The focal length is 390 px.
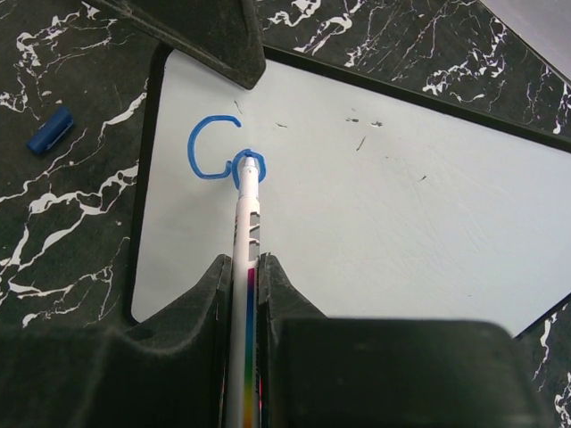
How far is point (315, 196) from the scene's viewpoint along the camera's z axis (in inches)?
8.28

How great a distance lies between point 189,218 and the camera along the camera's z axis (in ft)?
0.704

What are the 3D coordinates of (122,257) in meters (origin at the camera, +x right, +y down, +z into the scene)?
(-0.127, 0.034, 0.295)

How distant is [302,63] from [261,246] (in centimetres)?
10.9

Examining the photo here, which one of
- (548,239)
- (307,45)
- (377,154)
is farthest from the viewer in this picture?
(307,45)

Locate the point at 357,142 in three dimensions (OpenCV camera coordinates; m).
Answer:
(0.035, -0.035, 0.190)

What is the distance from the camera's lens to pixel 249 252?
140mm

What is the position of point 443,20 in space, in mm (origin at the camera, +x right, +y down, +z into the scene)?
(190, -232, 474)

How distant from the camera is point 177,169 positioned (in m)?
0.194

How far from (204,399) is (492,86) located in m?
0.519

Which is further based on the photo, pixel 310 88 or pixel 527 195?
pixel 527 195

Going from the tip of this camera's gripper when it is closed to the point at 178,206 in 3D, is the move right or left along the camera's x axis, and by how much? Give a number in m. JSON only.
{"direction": "left", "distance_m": 0.043}

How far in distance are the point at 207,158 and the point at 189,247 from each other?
63 millimetres

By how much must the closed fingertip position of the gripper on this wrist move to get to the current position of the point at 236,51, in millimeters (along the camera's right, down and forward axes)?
(-4, -83, 1)

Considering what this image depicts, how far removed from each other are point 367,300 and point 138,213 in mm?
164

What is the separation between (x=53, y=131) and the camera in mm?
289

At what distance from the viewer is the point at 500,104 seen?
473 mm

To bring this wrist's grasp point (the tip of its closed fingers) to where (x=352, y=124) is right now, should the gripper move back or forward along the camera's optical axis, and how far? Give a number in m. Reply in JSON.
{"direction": "forward", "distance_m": 0.036}

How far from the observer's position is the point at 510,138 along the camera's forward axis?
0.194m

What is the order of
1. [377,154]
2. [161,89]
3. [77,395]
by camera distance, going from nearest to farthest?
1. [77,395]
2. [161,89]
3. [377,154]

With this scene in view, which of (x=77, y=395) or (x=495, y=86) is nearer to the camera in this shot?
(x=77, y=395)

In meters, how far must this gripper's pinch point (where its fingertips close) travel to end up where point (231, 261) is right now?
0.013

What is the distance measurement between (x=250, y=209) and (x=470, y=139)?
0.382 ft

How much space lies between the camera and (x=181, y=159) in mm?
190

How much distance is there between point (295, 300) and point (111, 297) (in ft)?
0.774

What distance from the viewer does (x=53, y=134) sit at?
0.289m

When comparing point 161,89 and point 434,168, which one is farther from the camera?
point 434,168
